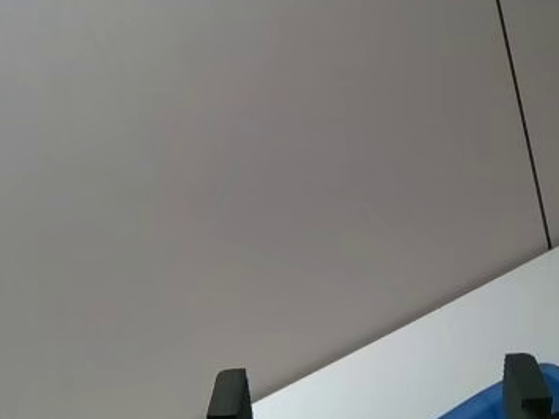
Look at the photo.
**Say the depth of point (18, 129). Roughly is fine.**
48 centimetres.

**Roughly how far is point (462, 218) from point (96, 359) in the actual scene? Roughly is fine.**
36 centimetres.

**What is the depth value of point (451, 107)? Roughly is fine.**
59 centimetres.

**What depth would a depth sensor at the camera report for point (361, 189)? Roughly is fine.**
58 centimetres.

